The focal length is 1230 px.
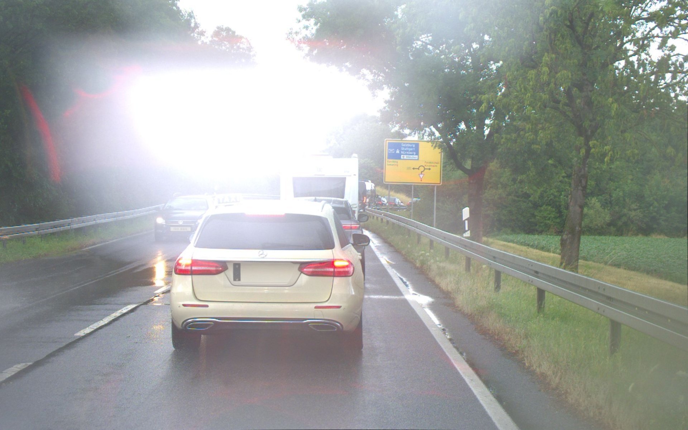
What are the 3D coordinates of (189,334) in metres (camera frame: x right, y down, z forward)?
(-1.35, 1.09, 10.89)

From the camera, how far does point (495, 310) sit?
15.2m

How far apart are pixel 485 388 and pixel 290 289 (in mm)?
1975

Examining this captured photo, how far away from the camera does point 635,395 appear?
345 inches

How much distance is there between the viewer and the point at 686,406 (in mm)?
8528

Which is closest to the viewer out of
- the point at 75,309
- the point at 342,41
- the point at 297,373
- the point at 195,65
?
the point at 297,373

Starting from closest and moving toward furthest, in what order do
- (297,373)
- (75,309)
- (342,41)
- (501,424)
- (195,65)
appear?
(501,424) < (297,373) < (75,309) < (342,41) < (195,65)

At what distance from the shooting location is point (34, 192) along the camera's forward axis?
38909mm

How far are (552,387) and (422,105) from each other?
33839mm

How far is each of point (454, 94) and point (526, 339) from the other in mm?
31523

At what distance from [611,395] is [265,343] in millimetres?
3254

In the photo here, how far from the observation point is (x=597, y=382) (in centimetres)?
979

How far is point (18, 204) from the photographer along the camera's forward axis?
127 feet

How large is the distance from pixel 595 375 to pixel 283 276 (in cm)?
284

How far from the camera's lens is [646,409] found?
8588 mm

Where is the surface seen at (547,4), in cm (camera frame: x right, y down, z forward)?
(426, -424, 2543)

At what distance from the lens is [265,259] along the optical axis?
1078 cm

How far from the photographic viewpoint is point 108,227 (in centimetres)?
4176

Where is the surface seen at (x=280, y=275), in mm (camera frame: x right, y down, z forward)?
(-542, 566, 10851)

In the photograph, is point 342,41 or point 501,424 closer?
point 501,424

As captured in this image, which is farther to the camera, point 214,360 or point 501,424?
point 214,360

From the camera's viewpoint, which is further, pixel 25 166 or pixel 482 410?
pixel 25 166

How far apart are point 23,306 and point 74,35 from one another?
847 inches
